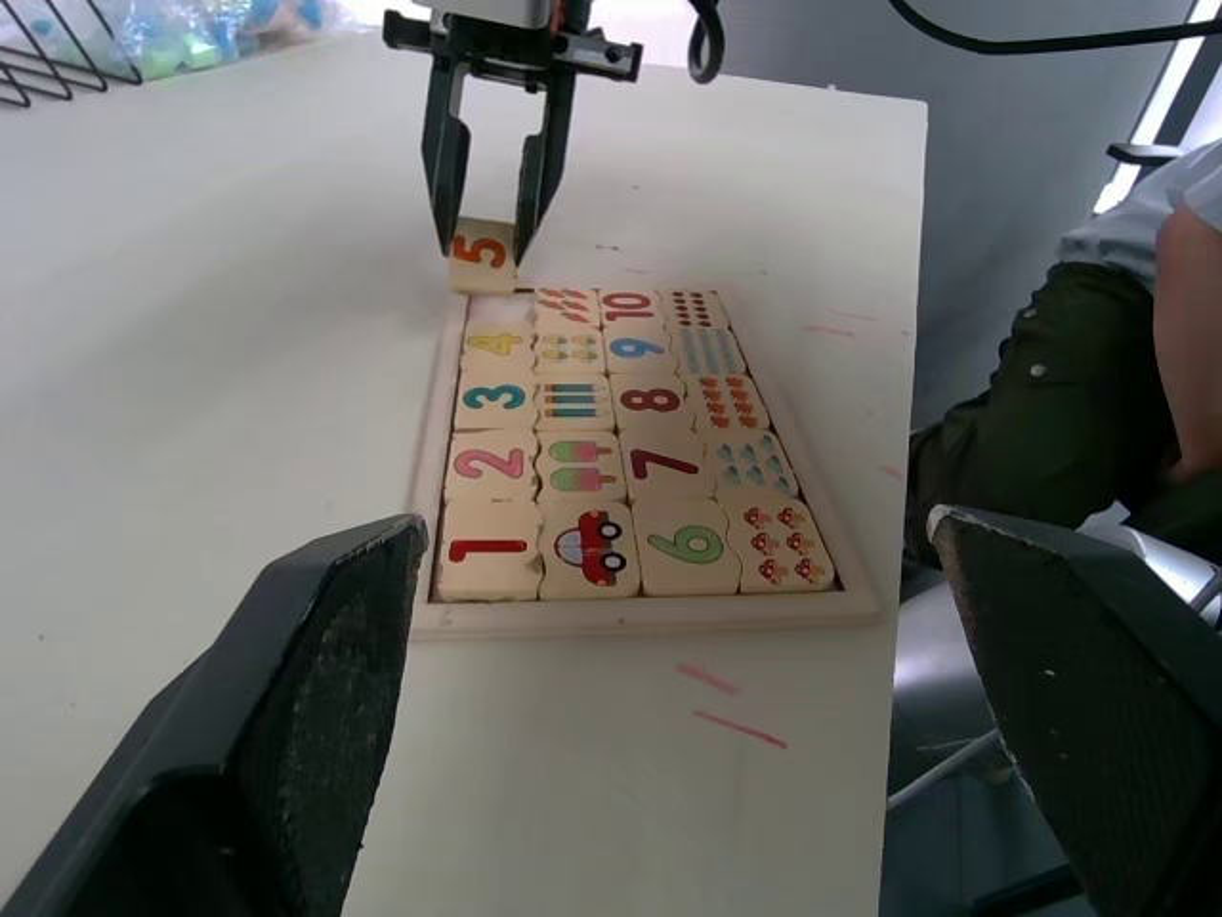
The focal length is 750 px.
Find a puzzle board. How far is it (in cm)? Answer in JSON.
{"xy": [617, 482], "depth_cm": 23.5}
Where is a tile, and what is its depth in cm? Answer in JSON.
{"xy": [587, 543], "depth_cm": 21.3}
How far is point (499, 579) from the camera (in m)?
0.199
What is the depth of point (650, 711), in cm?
17.7
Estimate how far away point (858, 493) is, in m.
0.247
